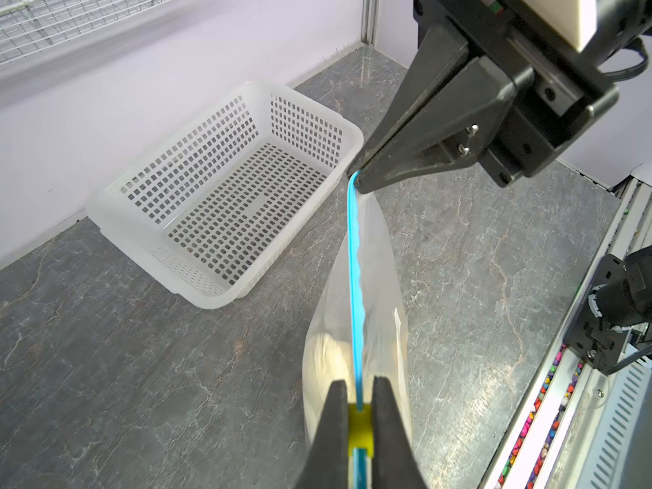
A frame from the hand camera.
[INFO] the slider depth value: 0.075 metres
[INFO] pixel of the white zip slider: no white zip slider in this image
